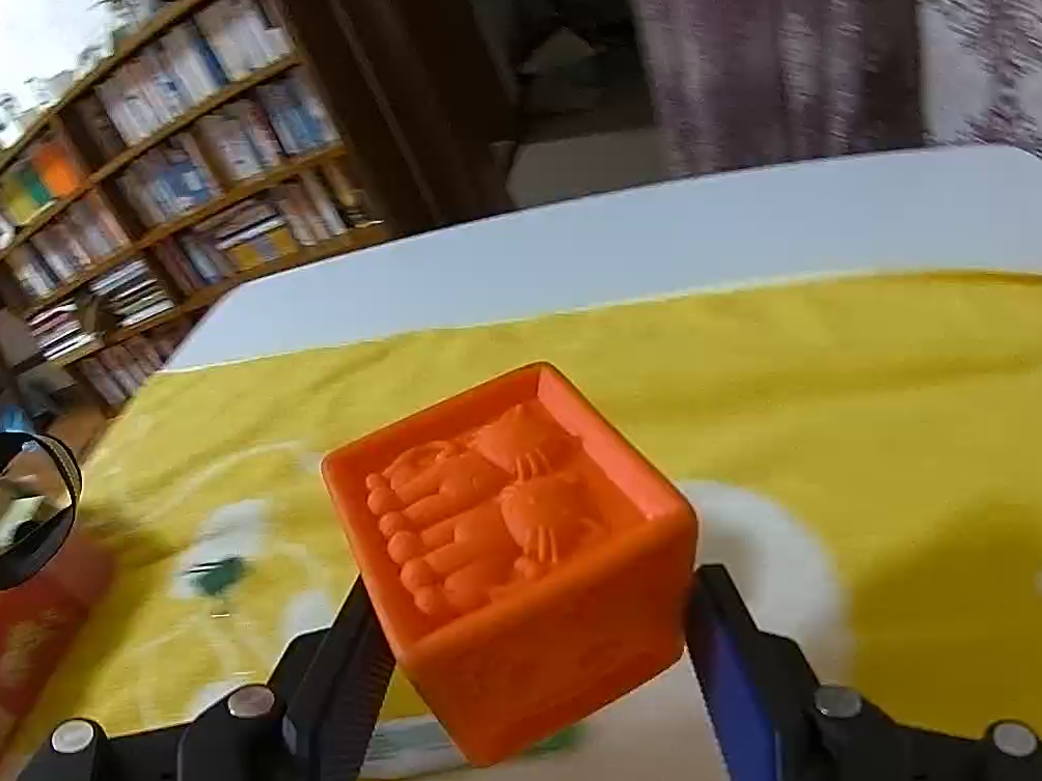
Input: In terms of the image's left and right, which way does the yellow cloth located at <996, 496> go to reach the darker orange cube located at <523, 552>?
Output: left
Input: Is the width of the darker orange cube located at <523, 552> smaller than 2.9 in? Answer yes or no.
Output: yes
Input: Depth from the camera, the darker orange cube located at <523, 552> as reference: is the yellow cloth located at <996, 496> closer or farther?
Output: farther
